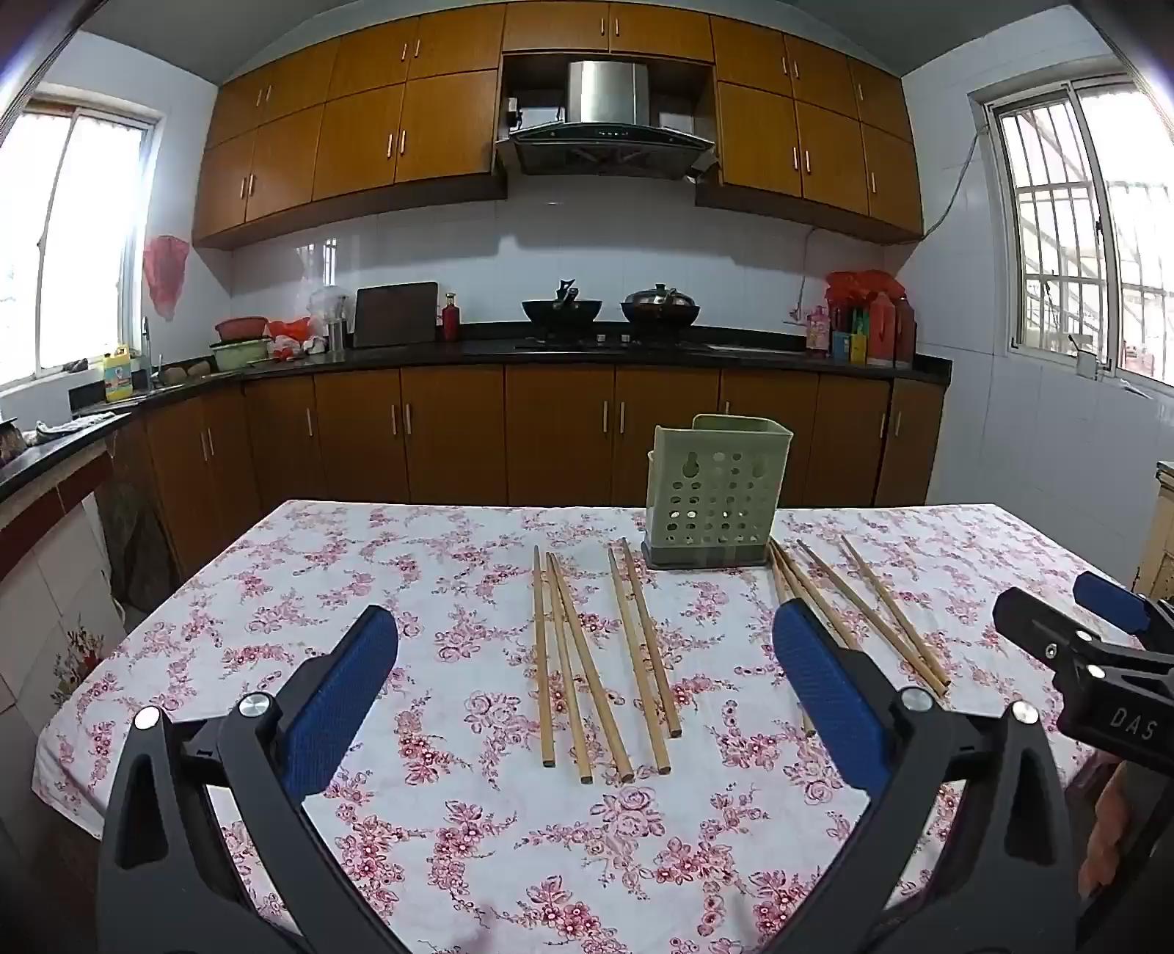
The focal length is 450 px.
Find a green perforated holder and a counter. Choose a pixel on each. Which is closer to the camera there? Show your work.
Green perforated holder: at (716, 498), depth ≈ 41.9 cm
Counter: at (412, 823), depth ≈ 17.2 cm
Compare the depths: 17.2 < 41.9
Answer: counter
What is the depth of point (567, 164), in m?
1.628
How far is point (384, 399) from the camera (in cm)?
151.1
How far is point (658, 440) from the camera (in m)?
0.400
